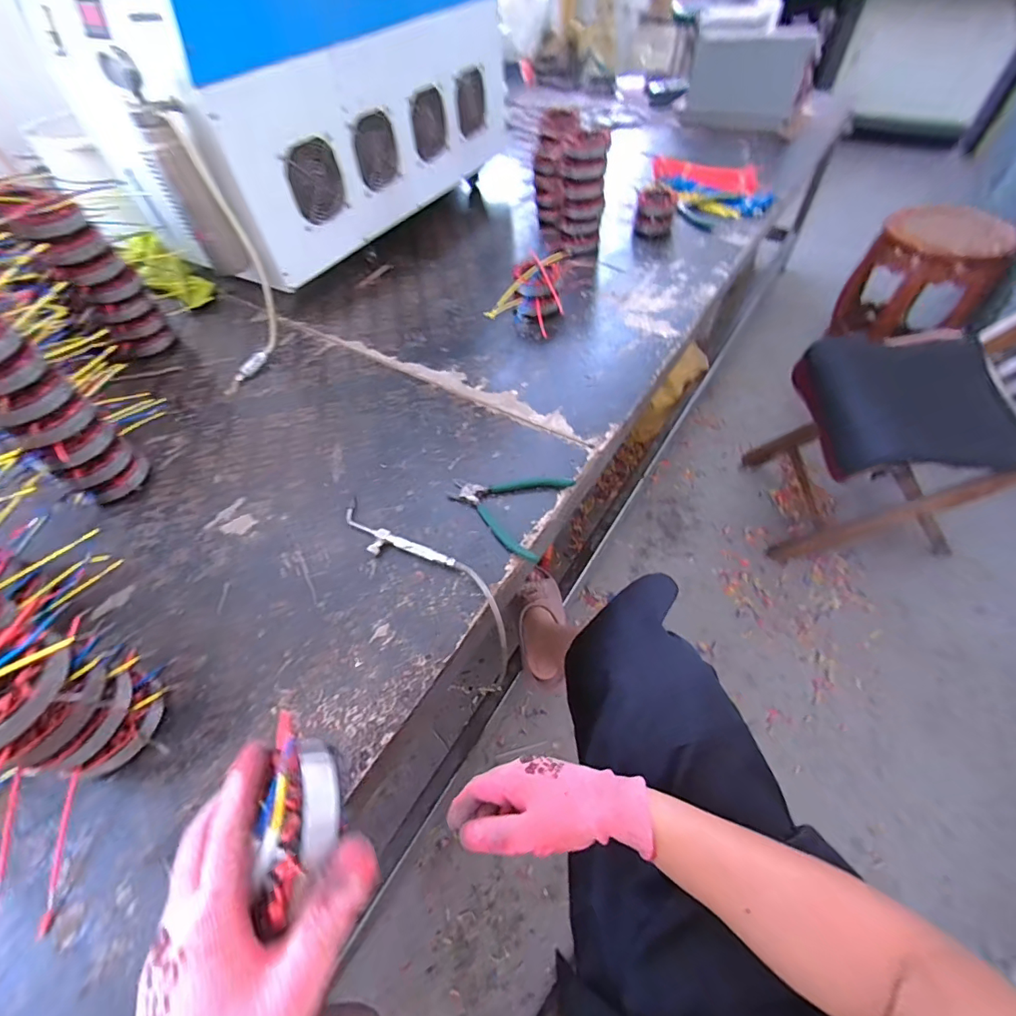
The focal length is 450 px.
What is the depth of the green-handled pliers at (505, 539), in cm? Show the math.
Edges: (457, 485), (573, 484)
Physical size across the line of sight ≈ 14.1 cm
Size in the image = √((573 - 457)² + (485 - 484)²) = 116 px
Distance from the camera = focal length × physical size / size in the image = 450 × 14.1 / 116 = 54.7 cm
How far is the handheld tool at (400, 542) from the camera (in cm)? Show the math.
Edges: (348, 506), (453, 568)
Physical size across the line of sight ≈ 14.1 cm
Size in the image = √((453 - 348)² + (568 - 506)²) = 122 px
Distance from the camera = focal length × physical size / size in the image = 450 × 14.1 / 122 = 52.0 cm
